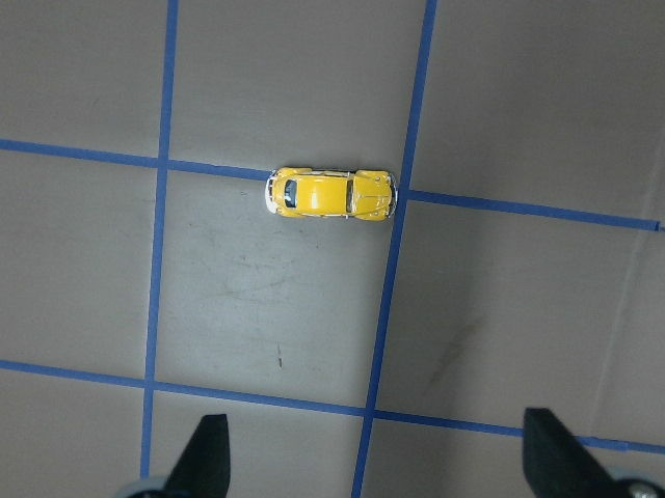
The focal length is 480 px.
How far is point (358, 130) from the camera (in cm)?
46.6
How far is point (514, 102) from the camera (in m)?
0.456
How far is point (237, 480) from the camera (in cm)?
54.1
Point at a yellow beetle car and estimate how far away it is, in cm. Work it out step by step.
Position in the image: (298, 192)
Endpoints: (265, 191), (396, 196)
Size in pixels = sqrt((396 - 265)^2 + (196 - 191)^2) = 131 px
True size ≈ 12.7 cm
Depth = focal length * true size / size in pixels = 480 * 12.7 / 131 = 46.5 cm
